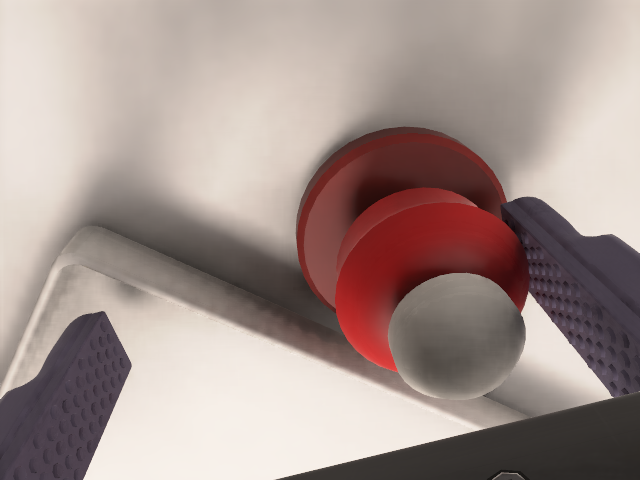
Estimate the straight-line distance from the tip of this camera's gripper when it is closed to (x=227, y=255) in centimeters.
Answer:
3.2

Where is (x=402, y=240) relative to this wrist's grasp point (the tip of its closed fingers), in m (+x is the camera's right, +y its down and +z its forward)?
(0.022, -0.013, -0.032)

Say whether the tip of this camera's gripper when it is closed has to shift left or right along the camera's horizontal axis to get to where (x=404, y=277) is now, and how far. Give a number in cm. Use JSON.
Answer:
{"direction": "right", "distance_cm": 2.2}

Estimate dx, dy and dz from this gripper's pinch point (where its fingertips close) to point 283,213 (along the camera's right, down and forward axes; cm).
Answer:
(-0.7, -2.1, 1.3)

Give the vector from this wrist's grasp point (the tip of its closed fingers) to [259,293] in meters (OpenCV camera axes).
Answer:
(-0.016, 0.004, 0.024)

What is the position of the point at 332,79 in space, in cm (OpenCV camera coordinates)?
(0.3, -4.4, 15.0)

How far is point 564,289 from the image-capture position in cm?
11.1

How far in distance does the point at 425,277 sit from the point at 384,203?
2.5cm

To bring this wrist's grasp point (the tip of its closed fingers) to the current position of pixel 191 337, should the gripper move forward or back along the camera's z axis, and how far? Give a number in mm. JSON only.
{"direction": "forward", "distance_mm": 25}

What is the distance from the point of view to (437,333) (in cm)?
10.6

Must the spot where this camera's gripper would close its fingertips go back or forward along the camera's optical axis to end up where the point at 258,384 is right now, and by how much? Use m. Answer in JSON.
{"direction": "forward", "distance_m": 0.035}

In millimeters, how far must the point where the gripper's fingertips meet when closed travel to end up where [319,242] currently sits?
15

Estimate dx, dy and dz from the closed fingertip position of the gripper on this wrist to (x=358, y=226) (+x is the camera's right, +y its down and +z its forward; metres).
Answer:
(0.013, -0.017, -0.016)

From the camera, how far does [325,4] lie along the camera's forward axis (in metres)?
0.142

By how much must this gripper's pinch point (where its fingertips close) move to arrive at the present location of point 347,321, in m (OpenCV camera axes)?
(0.010, 0.006, -0.022)

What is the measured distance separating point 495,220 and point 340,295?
4.0 centimetres

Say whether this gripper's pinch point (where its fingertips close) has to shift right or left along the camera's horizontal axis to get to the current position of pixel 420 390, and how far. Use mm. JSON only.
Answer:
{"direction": "right", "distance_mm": 25}

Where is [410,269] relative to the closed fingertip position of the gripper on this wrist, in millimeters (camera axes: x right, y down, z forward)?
(23, -7, -32)

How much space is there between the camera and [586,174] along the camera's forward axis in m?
0.167
